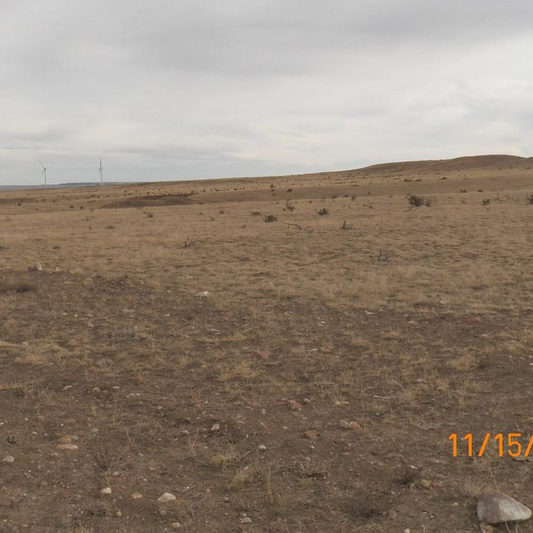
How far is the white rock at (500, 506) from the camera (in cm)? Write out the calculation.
Opposite edges: (476, 511), (531, 511)
Physical size ≈ 26.7 cm
Apparent size = 531 - 476 = 55 px
Focal length ≈ 800 px
Distance = focal length × physical size / apparent size = 800 × 26.7 / 55 = 388.4 cm
